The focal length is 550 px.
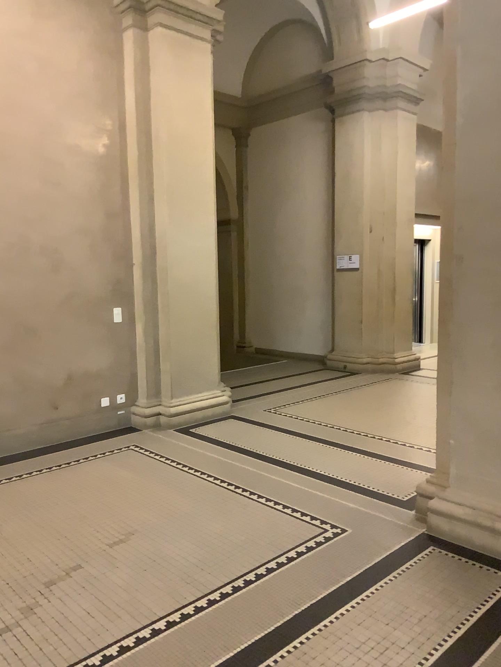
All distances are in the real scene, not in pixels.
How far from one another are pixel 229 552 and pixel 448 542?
1256 millimetres

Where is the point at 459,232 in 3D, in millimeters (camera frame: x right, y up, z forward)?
(1183, 533, 3123)

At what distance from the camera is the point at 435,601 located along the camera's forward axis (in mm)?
2588

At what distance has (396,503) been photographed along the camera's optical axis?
3.68 metres

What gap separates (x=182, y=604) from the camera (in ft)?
8.56

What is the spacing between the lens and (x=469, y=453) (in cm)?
314

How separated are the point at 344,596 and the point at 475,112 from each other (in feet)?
8.54

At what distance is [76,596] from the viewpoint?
8.77ft

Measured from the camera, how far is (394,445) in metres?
4.83

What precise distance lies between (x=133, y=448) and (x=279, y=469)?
1366 mm

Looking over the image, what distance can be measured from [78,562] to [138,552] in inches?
12.6

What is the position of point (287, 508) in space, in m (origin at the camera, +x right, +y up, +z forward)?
(0.25, -1.20, 3.64)

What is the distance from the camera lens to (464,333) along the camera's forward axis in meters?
3.15

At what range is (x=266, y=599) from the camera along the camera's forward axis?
2.65 meters

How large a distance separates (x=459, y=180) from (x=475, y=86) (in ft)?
1.63

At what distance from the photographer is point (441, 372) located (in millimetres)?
3279

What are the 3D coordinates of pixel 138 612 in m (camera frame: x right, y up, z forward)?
(-0.51, -1.32, 2.55)
